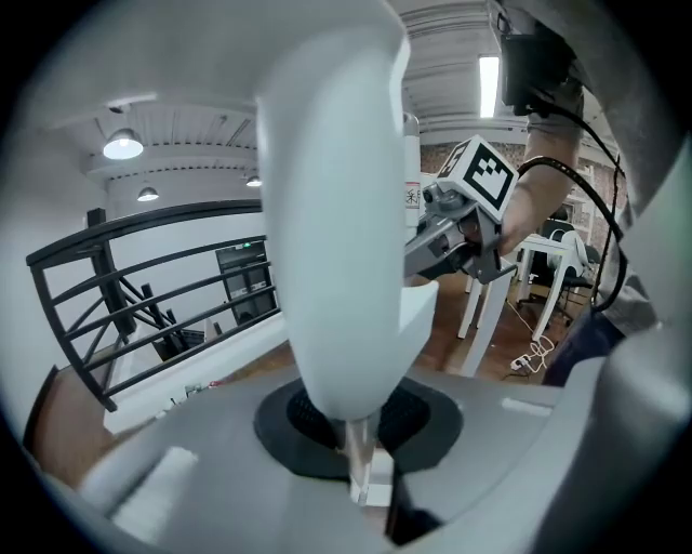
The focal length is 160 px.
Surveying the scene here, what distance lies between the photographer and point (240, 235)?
5.119 m

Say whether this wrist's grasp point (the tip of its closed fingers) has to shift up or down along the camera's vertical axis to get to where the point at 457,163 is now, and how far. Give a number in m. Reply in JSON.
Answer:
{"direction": "up", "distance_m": 0.166}

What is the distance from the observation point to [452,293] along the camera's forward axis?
175.3cm

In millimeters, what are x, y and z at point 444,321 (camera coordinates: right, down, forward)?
(819, 405, 1288)

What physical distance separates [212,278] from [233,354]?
48.9 centimetres

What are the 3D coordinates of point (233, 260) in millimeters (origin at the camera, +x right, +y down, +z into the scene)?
(-4417, -573, 5384)

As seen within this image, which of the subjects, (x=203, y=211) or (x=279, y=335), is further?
(x=279, y=335)

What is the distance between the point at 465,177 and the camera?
12.4 centimetres

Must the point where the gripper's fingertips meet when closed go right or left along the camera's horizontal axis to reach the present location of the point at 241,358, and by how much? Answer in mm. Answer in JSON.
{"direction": "left", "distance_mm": 711}

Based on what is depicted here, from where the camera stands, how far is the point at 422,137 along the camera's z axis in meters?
2.610

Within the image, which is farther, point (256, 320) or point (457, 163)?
point (256, 320)

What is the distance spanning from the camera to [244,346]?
0.924 meters

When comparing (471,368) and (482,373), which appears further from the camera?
(482,373)

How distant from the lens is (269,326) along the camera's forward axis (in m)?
1.133

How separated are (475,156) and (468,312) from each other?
123.4 centimetres

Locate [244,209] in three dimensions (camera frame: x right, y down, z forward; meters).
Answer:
(-0.627, -0.392, 0.837)

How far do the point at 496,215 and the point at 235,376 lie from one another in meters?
1.282

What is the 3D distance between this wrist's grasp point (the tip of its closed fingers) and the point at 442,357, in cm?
110.8

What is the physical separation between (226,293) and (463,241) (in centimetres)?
690.5

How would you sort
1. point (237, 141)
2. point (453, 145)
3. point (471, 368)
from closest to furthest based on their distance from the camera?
1. point (471, 368)
2. point (453, 145)
3. point (237, 141)

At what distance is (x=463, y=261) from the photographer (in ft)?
0.592

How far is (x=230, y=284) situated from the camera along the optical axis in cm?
542.4

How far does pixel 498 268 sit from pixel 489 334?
0.569m

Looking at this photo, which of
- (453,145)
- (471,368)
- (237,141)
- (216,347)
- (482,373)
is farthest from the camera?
(237,141)

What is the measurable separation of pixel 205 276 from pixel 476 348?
6439mm

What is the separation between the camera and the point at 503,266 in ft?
0.544

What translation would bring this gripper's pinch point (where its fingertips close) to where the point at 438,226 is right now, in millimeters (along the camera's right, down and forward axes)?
(83, -104, 45)
